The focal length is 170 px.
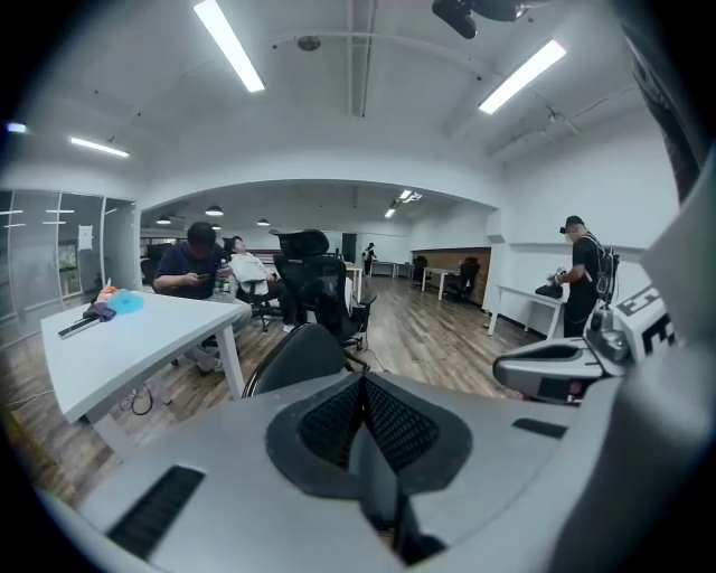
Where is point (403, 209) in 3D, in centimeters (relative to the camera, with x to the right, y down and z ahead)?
(136.8, -246.0, 490.6)

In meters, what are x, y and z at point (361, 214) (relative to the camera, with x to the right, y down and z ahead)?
(0.075, -2.242, 4.849)

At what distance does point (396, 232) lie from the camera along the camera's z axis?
505.1cm

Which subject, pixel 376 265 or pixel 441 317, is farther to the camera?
pixel 376 265

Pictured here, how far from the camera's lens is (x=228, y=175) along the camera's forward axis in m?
2.303

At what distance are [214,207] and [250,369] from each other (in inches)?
207.53

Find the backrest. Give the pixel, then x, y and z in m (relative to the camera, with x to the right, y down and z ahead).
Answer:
(297,351), at (-0.132, 0.134, 0.333)

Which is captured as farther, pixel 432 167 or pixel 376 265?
pixel 376 265

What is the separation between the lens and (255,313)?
2164 millimetres

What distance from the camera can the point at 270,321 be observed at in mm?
2228

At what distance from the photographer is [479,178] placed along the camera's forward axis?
7.992 ft

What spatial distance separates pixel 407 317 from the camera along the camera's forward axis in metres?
2.805

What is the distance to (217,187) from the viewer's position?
2.343 metres

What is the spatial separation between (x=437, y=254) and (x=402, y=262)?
1260 millimetres

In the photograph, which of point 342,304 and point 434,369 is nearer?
point 342,304

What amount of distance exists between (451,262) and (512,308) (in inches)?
92.26

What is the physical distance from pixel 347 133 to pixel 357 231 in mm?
2848

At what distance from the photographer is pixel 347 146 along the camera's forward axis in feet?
7.594
